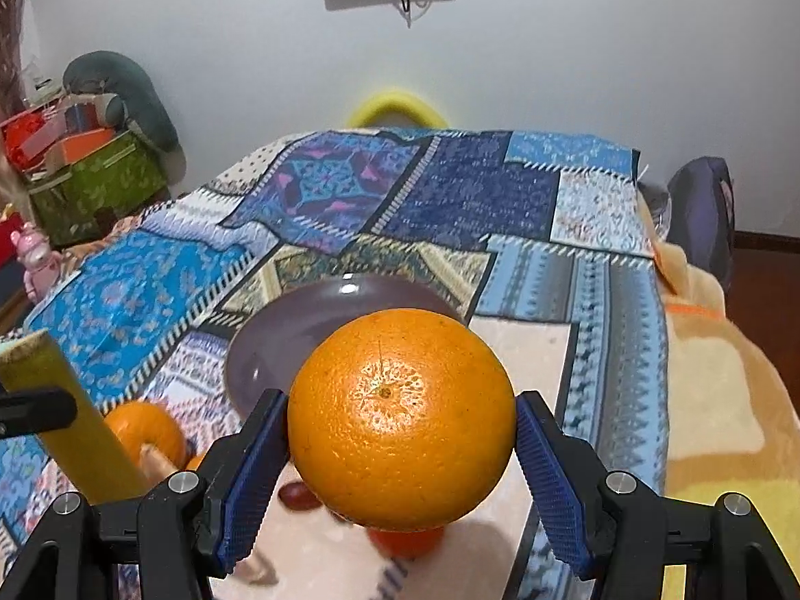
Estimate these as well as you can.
After a horizontal flip of the picture, which one should I tell a viewer is the leftmost, the small orange near column 138, row 424 or the large round orange near column 401, row 409?
A: the small orange
B: the large round orange
B: the large round orange

If a sideways scanning beam hits the small orange near column 138, row 424 after the large round orange near column 401, row 409, is it travelling toward the left or right?
A: right
B: left
B: left

Suppose a robot must pull the purple plate near column 271, row 347, not push it, so it lines up with the image centre. Which side of the purple plate near column 271, row 347 should the gripper hold, left or right?
A: right
B: left
A: right

What sign is the purple plate near column 271, row 347's horizontal offset from centre if leftward counts as positive, positive or negative?
A: positive
B: negative
A: positive

